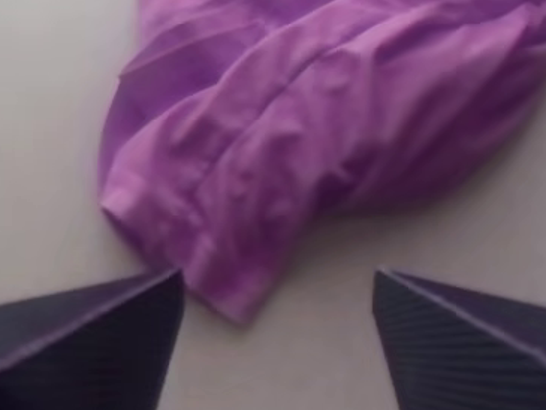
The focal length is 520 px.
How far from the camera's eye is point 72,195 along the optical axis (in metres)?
0.28

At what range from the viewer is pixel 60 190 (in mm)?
276

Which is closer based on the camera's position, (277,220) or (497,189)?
(277,220)

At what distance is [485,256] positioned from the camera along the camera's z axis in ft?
1.00

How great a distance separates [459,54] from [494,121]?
2.16 inches

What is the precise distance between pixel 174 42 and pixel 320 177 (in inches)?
4.47

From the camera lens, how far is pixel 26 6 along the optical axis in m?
0.30

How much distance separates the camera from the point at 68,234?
0.891 ft

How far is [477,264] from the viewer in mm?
304

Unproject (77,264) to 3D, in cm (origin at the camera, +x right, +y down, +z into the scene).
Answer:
(-10.7, 3.4, 26.9)

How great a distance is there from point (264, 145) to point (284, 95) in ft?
0.10

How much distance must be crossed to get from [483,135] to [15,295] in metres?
0.29

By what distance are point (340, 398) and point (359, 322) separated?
0.148 ft

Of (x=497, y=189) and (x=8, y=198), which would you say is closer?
(x=8, y=198)

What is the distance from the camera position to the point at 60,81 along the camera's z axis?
0.955 feet

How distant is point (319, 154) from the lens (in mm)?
259

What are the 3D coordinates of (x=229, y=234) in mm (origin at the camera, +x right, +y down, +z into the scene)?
(-22, 15, 262)

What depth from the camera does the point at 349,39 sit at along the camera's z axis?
26.9 centimetres

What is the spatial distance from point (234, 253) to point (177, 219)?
0.112ft

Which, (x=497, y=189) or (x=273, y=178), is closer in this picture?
(x=273, y=178)

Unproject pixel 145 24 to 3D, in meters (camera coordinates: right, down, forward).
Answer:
(-0.080, -0.111, 0.301)
